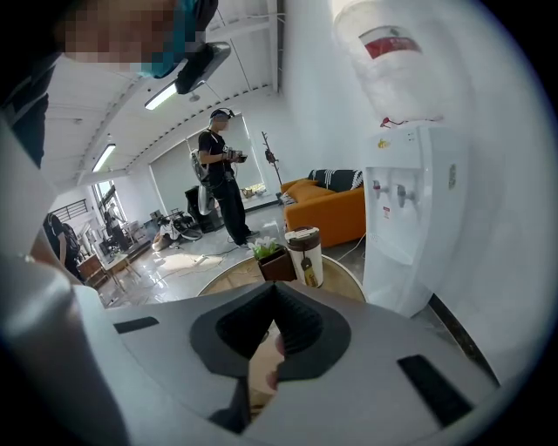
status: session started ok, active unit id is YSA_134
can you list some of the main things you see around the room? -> there's an orange sofa, a white water dispenser, a small potted plant, a white and brown canister and a person standing in the back.
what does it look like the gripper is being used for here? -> reaching toward things on a table
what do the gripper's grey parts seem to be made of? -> probably plastic
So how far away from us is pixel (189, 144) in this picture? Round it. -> approx. 3.0 m
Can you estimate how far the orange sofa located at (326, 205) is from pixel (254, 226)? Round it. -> approx. 1.7 m
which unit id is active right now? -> YSA_134
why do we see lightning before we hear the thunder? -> light travels much faster than sound, so the flash reaches us first.
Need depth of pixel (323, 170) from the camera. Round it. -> approx. 1.7 m
